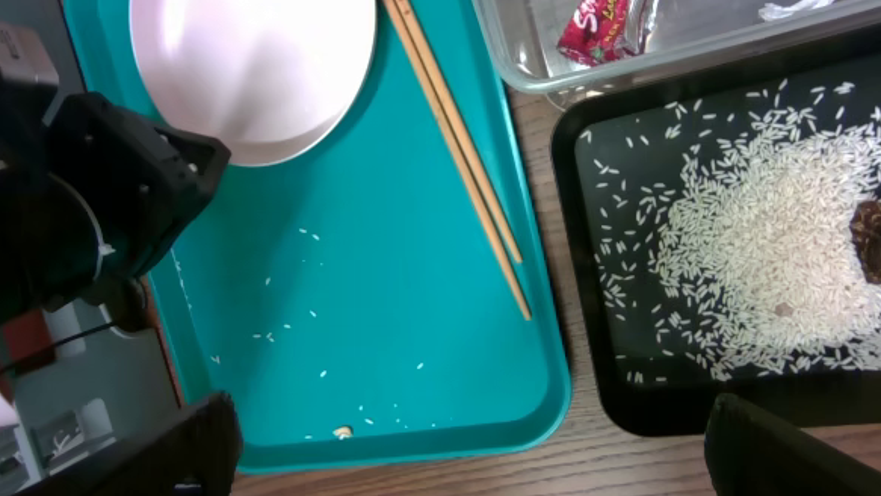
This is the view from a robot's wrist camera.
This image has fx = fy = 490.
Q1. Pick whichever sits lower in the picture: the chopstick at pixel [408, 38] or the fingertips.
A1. the fingertips

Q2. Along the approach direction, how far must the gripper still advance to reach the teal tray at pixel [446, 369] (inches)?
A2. 7.7 inches

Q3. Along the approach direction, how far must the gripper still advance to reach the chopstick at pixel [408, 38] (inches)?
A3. 10.0 inches

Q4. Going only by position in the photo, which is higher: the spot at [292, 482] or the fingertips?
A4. the fingertips

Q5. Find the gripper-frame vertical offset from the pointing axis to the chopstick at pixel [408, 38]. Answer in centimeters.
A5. 5.9 centimeters up

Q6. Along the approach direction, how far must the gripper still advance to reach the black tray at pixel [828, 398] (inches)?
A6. 5.4 inches

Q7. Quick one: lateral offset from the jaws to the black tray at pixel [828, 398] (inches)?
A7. 7.7 inches to the right

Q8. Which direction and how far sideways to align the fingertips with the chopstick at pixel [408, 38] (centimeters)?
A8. 4.0 centimeters to the left

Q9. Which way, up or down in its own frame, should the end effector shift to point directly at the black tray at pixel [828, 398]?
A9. down

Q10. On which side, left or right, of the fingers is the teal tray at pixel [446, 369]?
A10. left

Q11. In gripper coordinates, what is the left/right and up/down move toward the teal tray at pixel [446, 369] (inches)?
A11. 0.7 inches to the left; 5.8 inches down

